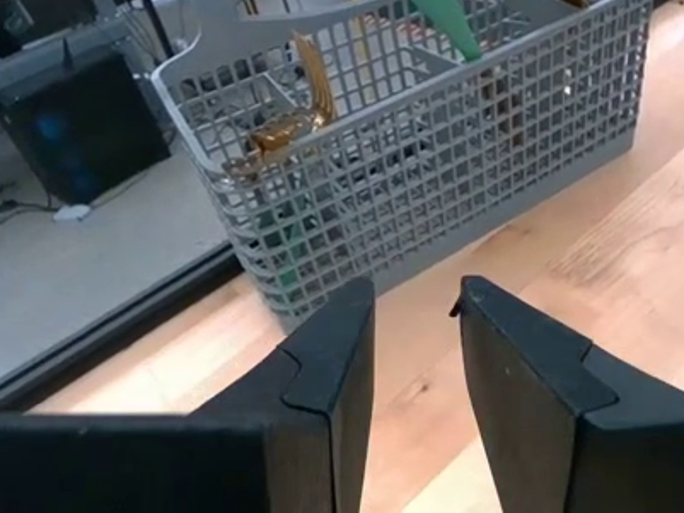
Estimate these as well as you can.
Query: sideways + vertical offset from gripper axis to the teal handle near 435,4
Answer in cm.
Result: Move 3.0 centimetres to the right and 5.9 centimetres up.
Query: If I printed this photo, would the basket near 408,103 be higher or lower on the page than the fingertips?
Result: The basket near 408,103 is higher in the photo.
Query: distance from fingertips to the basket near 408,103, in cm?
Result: About 21.0 centimetres.
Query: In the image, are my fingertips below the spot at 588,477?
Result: No.
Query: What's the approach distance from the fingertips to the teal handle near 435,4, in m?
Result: 0.231 metres in the pointing direction.
